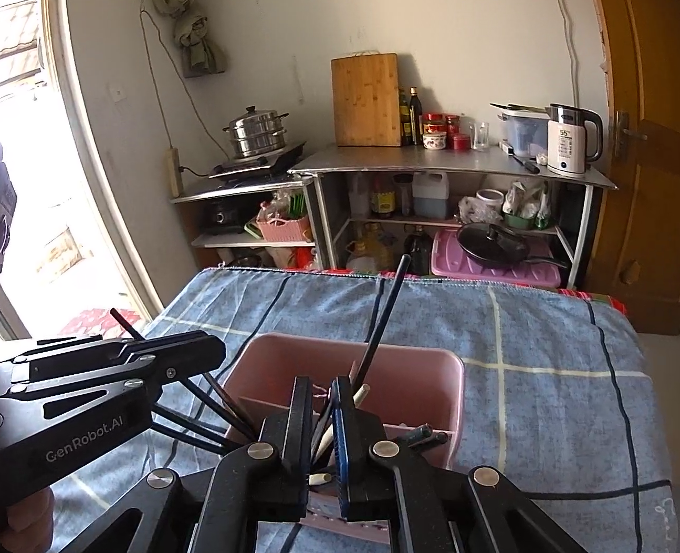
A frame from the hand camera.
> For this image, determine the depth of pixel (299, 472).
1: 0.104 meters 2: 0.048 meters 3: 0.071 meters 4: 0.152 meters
3
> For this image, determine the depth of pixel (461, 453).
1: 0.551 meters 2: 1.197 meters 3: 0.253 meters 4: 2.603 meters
3
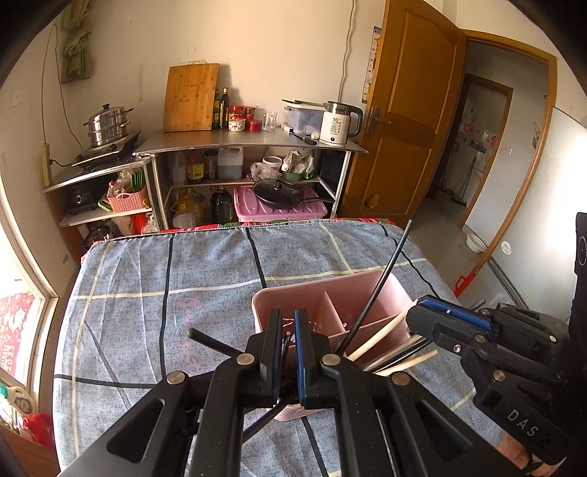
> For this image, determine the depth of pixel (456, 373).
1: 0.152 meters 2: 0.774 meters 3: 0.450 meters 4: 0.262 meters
4
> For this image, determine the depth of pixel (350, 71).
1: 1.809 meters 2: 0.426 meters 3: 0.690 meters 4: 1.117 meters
4
